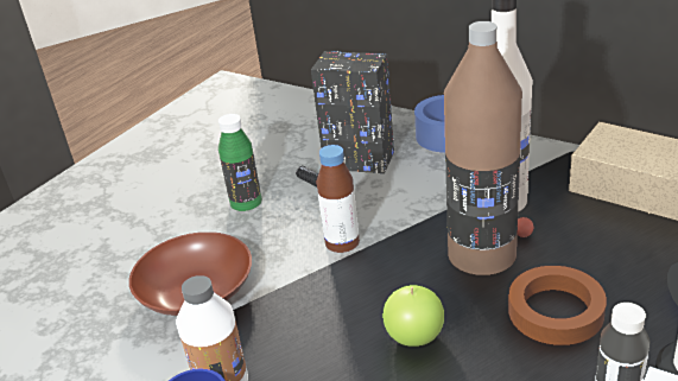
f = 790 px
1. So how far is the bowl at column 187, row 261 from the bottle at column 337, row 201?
21.9 centimetres.
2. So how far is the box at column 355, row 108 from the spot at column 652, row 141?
42.0 centimetres.
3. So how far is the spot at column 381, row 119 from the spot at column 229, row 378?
46.8 centimetres.
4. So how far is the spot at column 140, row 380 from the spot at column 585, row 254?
56.1 centimetres.
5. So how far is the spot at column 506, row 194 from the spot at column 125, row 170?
64.8 centimetres.
